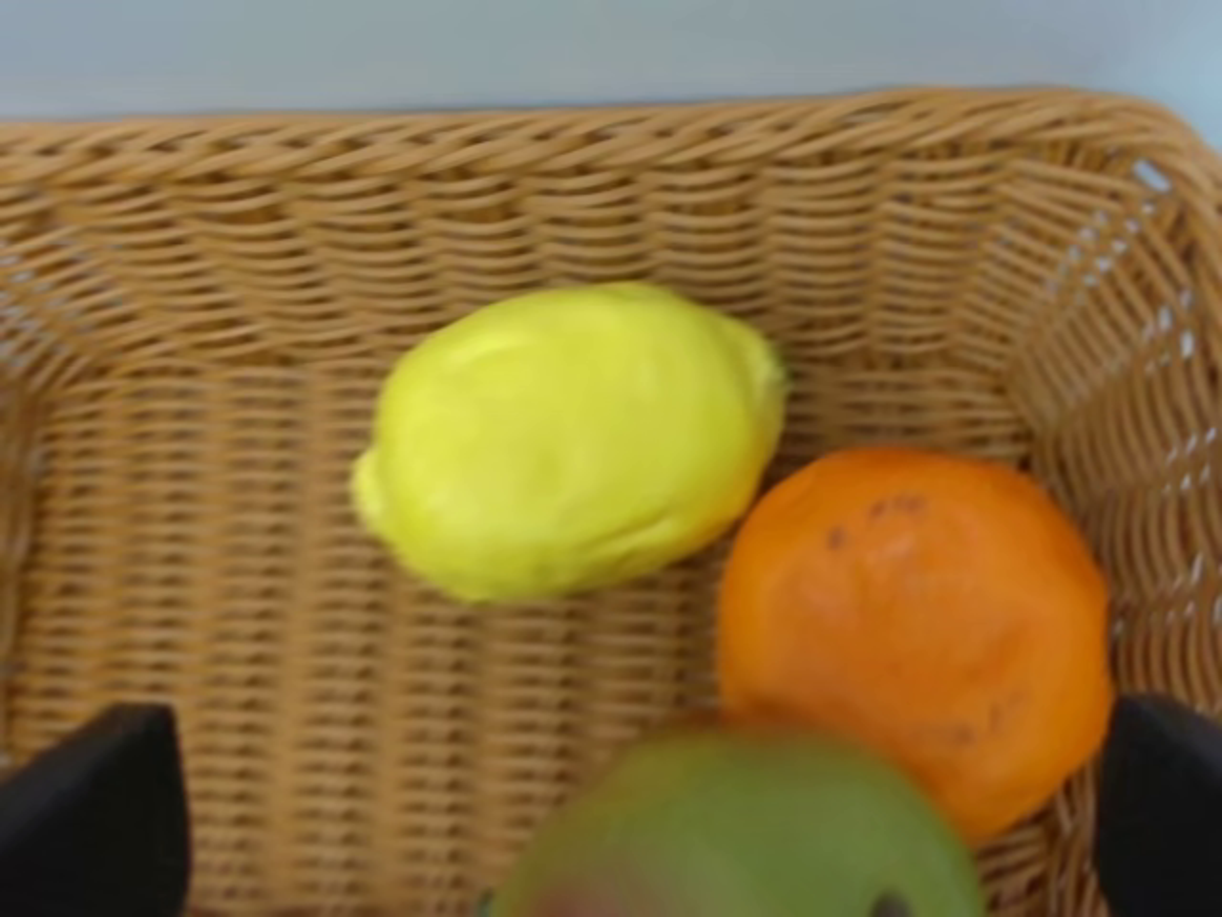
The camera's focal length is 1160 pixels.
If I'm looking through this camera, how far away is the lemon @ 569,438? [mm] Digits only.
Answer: 210
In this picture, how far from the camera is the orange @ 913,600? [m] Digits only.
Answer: 0.195
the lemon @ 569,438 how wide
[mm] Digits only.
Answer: 58
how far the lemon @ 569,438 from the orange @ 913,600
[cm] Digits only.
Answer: 6.6
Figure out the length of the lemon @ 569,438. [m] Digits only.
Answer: 0.085
